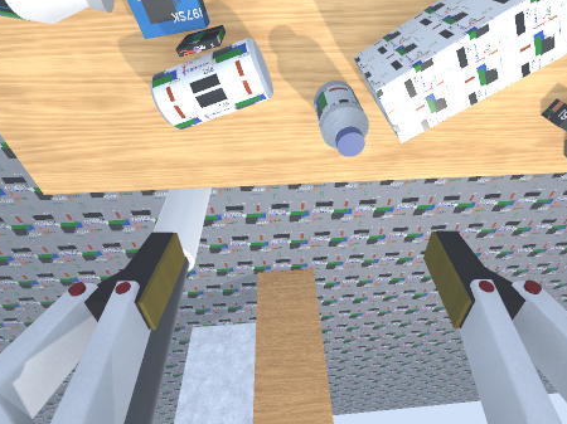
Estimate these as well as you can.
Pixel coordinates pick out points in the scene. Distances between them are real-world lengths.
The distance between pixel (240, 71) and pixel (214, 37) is 38 mm.
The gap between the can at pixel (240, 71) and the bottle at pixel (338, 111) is 57 mm.
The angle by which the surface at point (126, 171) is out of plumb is 90°.
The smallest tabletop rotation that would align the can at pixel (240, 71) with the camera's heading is 72°.
